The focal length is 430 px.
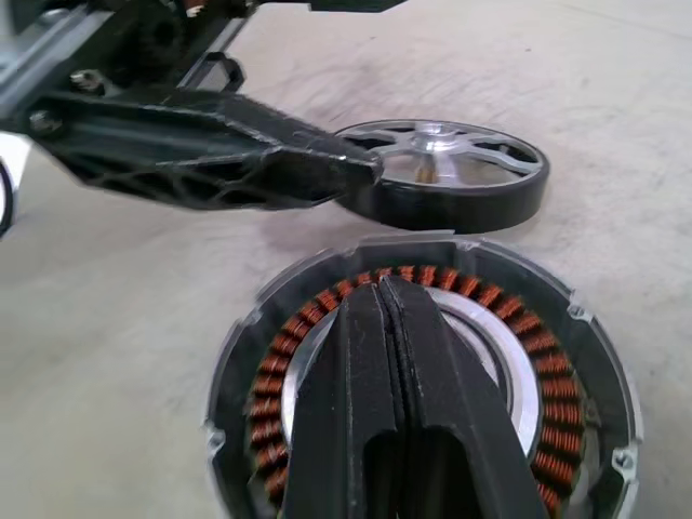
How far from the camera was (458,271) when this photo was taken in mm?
120

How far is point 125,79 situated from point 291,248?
78 millimetres

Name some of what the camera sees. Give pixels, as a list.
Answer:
- motor housing (324, 324)

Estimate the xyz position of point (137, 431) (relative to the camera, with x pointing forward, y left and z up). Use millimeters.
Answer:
(122, 60, -51)

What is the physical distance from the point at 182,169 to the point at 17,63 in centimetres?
4.2

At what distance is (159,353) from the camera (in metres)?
0.141

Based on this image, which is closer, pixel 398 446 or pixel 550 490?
pixel 398 446

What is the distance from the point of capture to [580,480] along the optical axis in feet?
0.298

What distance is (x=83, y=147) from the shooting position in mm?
92

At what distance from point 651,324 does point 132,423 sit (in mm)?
156

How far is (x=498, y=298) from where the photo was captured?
114mm

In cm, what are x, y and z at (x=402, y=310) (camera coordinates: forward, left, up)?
(7.4, -1.0, -0.9)

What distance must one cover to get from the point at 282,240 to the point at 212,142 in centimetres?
7.8

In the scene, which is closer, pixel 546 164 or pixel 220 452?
pixel 220 452

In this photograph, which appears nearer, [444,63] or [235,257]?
[235,257]

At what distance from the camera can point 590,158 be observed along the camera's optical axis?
17.8 cm

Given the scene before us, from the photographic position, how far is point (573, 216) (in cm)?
15.7

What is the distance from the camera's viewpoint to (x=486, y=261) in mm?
122
